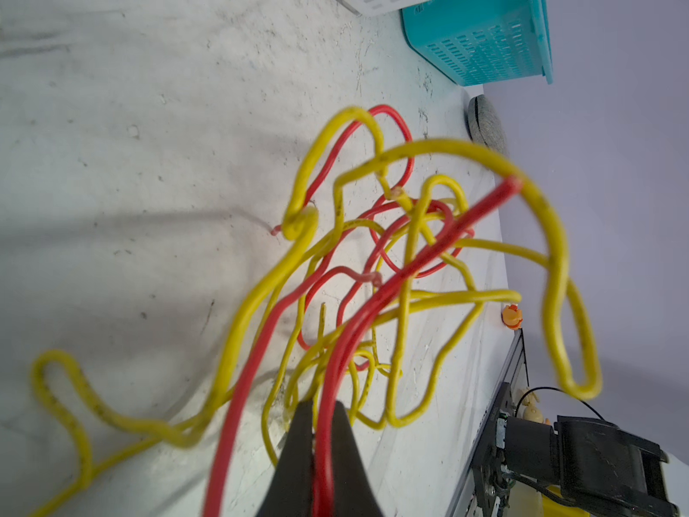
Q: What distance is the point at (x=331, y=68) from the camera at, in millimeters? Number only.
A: 186
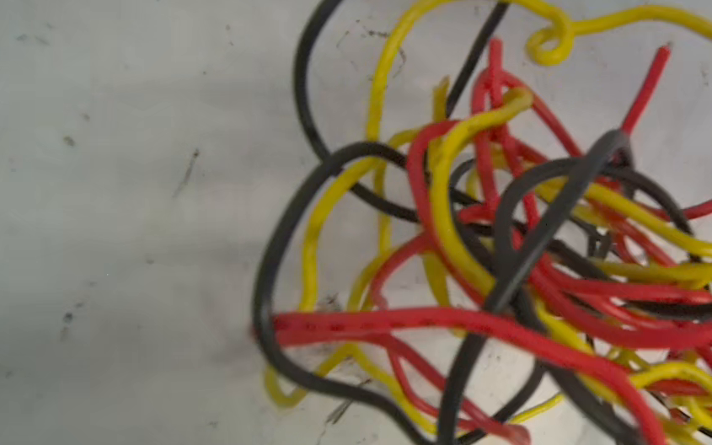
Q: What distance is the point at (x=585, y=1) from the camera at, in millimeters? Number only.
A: 271
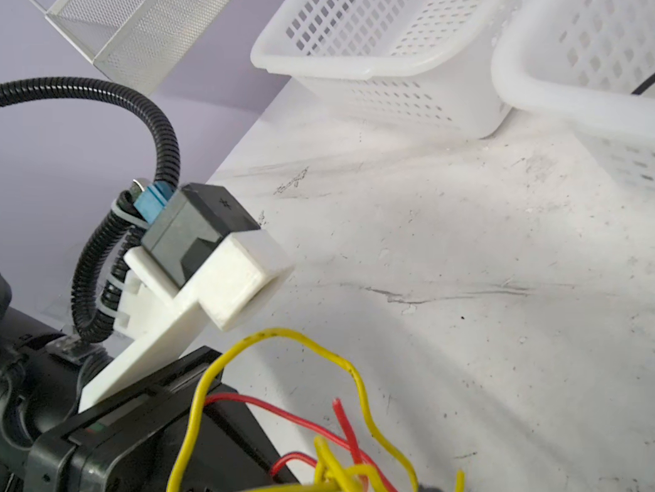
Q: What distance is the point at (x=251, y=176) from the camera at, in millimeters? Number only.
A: 521
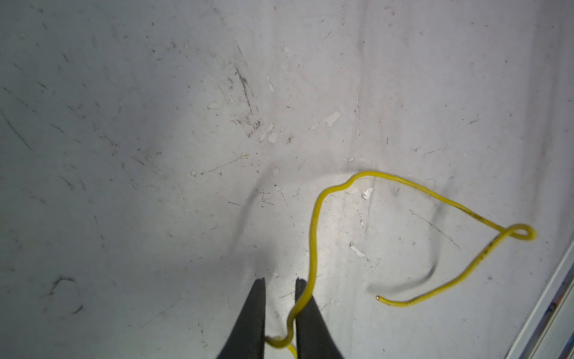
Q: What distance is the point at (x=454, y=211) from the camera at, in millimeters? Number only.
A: 127
